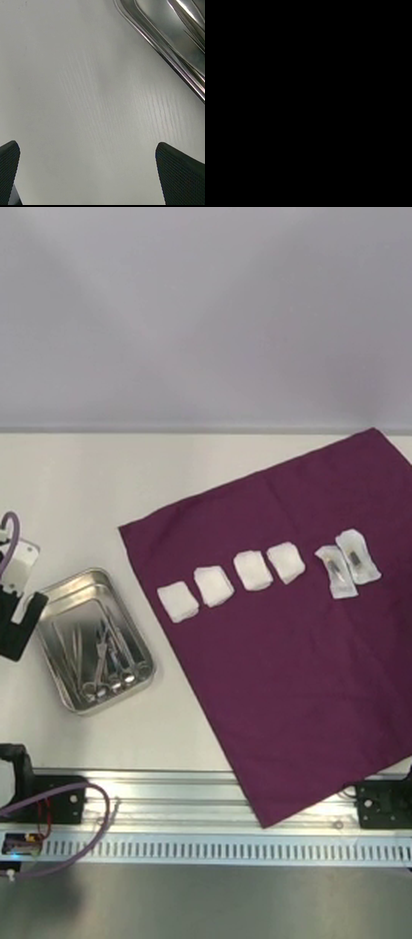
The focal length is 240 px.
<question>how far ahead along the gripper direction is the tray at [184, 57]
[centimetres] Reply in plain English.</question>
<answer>To be level with the tray at [184, 57], the gripper must still advance 10.9 centimetres.</answer>
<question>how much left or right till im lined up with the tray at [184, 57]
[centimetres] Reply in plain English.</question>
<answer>The arm's lateral step to align the jaws with the tray at [184, 57] is 9.1 centimetres right.</answer>
